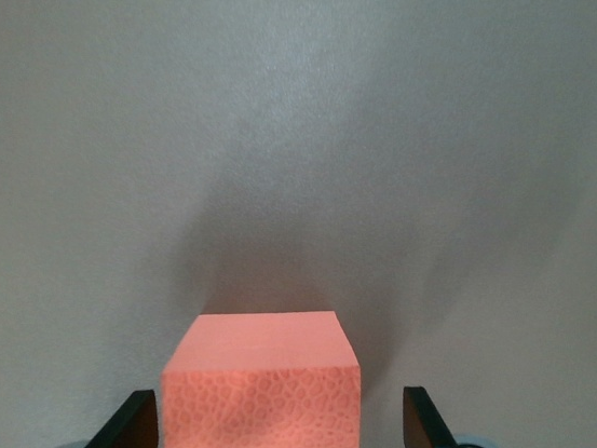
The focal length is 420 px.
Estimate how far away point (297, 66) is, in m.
0.175
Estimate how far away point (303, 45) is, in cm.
17.4
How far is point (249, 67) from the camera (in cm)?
17.4
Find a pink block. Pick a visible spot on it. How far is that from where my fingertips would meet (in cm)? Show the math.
Where the fingertips would meet: pixel (280, 395), depth ≈ 16.4 cm
Pink block: pixel (260, 388), depth ≈ 12.3 cm
Ahead = object depth - fingertip depth = 12.3 - 16.4 = -4.1 cm
Right of the fingertips ≈ -0.3 cm
Down from the fingertips ≈ -1.7 cm
Straight-line distance = √(ahead² + right² + down²) = √((-4.1)² + (-0.3)² + (-1.7)²) = 4.4 cm
